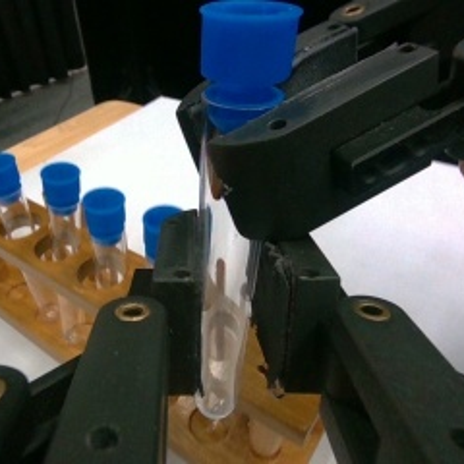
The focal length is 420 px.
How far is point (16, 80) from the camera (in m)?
2.278
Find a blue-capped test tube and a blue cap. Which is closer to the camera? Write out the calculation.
Blue-capped test tube: at (248, 28), depth ≈ 5.8 cm
Blue cap: at (103, 200), depth ≈ 16.1 cm
Compare the depths: 5.8 < 16.1
Answer: blue-capped test tube
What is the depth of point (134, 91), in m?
1.467
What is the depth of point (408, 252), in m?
0.311
